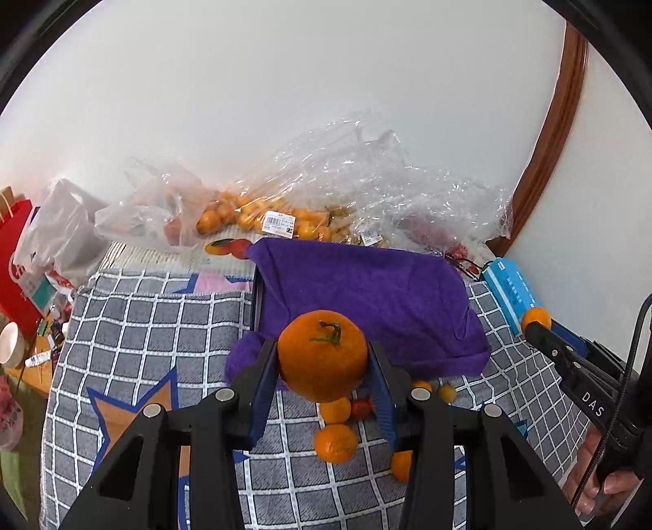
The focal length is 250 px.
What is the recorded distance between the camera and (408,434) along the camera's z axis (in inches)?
2.39

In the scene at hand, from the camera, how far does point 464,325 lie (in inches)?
13.24

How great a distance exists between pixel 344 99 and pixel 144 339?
1.575 feet

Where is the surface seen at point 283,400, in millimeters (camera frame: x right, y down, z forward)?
(-40, 124, 245)

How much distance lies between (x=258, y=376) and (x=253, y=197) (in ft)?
1.232

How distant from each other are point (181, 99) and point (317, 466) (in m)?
0.560

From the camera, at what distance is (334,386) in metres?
0.097

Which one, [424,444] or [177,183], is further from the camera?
[177,183]

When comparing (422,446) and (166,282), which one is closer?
(422,446)

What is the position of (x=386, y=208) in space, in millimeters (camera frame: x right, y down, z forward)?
(109, -126, 402)

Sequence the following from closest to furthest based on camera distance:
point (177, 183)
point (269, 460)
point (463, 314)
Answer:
point (269, 460)
point (177, 183)
point (463, 314)

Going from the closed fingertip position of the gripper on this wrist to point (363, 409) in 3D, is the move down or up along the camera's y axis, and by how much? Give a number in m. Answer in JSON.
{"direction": "down", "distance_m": 0.098}

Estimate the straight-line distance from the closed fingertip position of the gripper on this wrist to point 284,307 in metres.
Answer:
0.191

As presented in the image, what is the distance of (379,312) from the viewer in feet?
1.141

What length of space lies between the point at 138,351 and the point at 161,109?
15.68 inches

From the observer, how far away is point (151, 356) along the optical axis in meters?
0.238

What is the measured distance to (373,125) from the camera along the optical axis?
0.394 meters

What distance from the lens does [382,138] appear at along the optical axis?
1.355 feet

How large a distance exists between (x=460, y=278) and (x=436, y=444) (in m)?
0.416

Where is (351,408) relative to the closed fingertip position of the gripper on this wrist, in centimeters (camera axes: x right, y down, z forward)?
(3.2, 9.5, 10.7)

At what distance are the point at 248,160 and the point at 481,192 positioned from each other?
405mm

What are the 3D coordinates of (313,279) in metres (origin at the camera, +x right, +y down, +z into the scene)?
(-0.011, -0.006, 0.367)

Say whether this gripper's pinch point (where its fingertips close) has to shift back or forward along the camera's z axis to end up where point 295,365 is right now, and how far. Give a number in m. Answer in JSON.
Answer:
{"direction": "back", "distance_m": 0.033}

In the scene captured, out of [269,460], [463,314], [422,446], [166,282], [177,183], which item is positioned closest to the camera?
[422,446]

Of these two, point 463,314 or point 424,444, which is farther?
point 463,314

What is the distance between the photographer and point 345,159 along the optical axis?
15.49 inches

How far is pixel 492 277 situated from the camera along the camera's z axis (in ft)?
1.396
